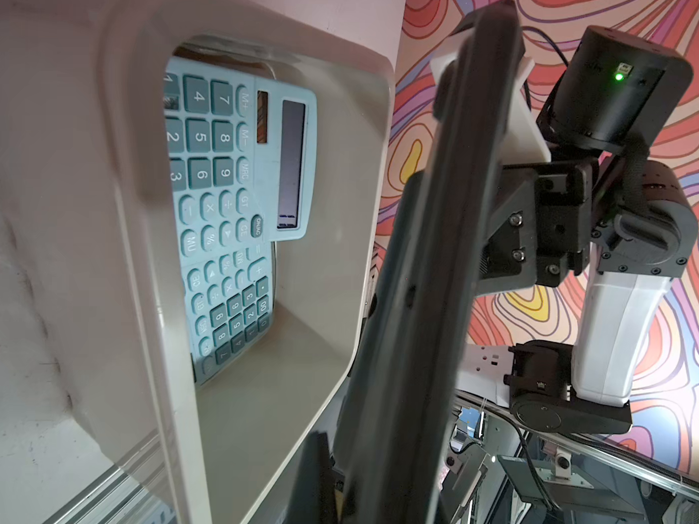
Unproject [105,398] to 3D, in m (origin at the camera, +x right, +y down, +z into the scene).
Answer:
(-0.138, 0.074, 0.213)

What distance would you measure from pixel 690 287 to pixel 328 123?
0.723m

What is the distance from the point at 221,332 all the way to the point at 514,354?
35.8cm

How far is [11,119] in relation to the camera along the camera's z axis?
165mm

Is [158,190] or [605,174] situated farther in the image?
[605,174]

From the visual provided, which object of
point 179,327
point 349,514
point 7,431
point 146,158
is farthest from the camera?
point 7,431

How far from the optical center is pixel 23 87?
14.7 centimetres

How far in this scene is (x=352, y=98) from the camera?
272mm

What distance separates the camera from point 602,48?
0.198m

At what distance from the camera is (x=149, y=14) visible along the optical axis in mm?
98

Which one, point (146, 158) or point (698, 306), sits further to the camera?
point (698, 306)

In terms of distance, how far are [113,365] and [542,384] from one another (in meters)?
0.420

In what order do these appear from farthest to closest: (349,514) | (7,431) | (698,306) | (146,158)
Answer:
(698,306) → (7,431) → (146,158) → (349,514)

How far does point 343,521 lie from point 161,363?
10.4cm

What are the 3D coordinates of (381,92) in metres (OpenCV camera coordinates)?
(0.026, -0.122, 0.258)

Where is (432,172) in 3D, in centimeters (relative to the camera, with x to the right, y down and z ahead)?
(1.6, -1.6, 6.4)

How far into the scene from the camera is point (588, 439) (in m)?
0.725

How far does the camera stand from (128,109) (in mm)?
101

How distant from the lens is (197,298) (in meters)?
0.275

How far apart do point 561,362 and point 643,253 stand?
0.697 feet

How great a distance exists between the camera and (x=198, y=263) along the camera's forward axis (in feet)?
0.841

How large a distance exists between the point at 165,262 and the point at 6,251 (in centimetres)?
15.3

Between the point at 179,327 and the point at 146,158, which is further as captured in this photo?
the point at 179,327
